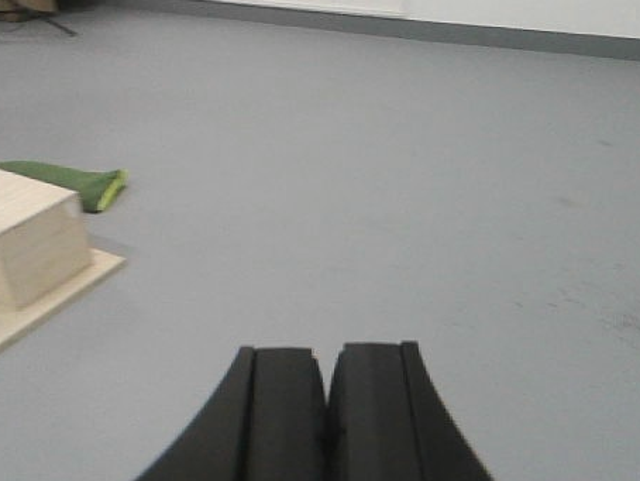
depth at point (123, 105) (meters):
2.90
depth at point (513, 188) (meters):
2.04
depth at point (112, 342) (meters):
1.59
